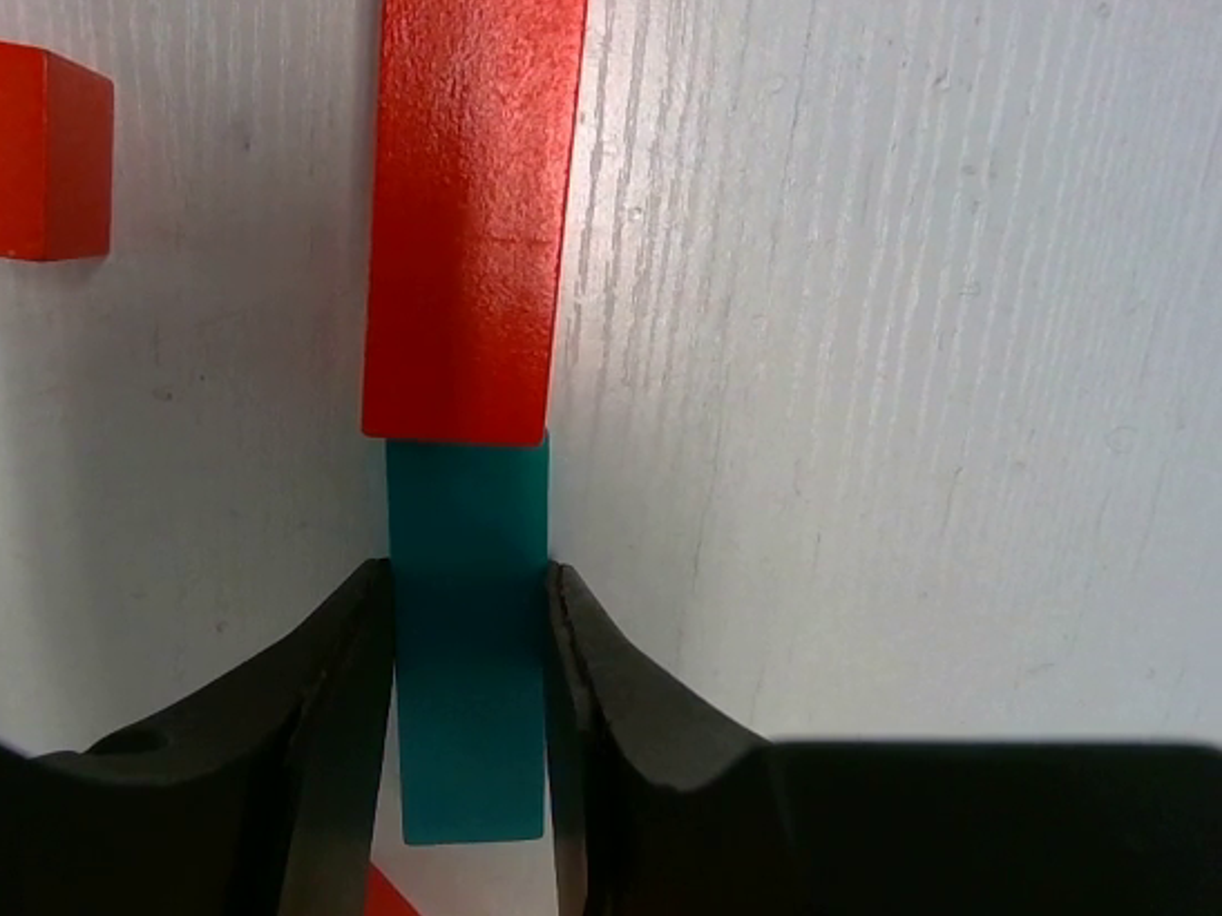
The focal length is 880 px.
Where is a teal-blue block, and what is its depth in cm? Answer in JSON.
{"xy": [465, 506], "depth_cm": 13.5}
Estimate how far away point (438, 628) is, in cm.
14.1
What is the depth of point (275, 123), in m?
0.128
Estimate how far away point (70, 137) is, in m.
0.111
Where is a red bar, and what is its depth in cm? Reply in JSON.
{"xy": [485, 14], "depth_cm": 10.5}
